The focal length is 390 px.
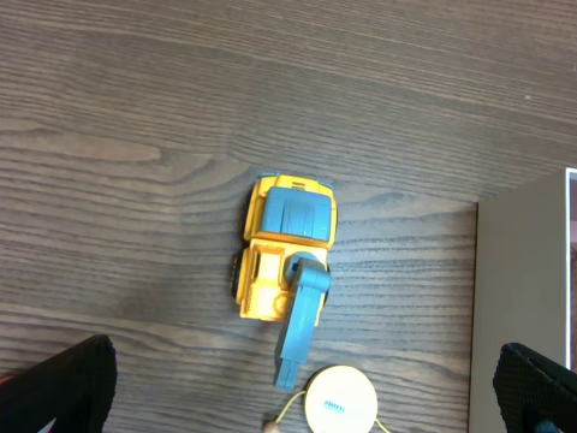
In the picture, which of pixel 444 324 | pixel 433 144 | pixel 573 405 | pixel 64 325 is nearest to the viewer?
pixel 573 405

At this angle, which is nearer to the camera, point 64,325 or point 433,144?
point 64,325

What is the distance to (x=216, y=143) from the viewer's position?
0.976 ft

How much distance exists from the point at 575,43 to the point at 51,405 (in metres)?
0.47

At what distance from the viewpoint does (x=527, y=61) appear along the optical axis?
1.138 ft

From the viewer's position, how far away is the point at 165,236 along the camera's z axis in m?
0.28

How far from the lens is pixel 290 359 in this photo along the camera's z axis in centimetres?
19.7

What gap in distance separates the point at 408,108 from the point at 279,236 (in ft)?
0.58

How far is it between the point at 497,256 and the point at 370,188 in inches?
4.14

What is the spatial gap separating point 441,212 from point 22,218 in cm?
30.5

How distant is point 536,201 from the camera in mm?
243

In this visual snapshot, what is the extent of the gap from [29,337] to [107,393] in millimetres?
208

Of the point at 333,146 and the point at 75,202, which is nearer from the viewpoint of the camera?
the point at 75,202

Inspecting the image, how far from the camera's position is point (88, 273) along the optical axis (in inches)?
10.58

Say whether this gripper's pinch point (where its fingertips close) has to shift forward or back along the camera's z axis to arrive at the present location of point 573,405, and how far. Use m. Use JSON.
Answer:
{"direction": "back", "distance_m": 0.029}

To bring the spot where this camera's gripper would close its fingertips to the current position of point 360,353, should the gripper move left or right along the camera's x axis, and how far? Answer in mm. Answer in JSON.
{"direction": "right", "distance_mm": 48}

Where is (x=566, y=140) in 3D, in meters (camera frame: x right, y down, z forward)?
(0.250, -0.069, 0.335)

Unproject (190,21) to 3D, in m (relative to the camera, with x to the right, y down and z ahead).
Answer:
(-0.078, -0.156, 0.316)

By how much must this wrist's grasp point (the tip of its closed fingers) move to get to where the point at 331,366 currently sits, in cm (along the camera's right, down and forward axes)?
(2.6, 7.2, 17.9)

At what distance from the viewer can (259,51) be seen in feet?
1.04

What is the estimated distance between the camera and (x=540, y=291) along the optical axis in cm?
22.5

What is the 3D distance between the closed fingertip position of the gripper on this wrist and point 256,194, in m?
0.17

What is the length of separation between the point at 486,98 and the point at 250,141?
0.21m

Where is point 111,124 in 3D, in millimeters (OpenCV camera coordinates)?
(-129, -67, 291)

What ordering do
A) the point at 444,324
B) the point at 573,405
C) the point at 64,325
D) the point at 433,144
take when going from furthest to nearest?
the point at 433,144 → the point at 444,324 → the point at 64,325 → the point at 573,405

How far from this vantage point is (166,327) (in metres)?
0.27

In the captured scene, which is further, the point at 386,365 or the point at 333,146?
the point at 333,146
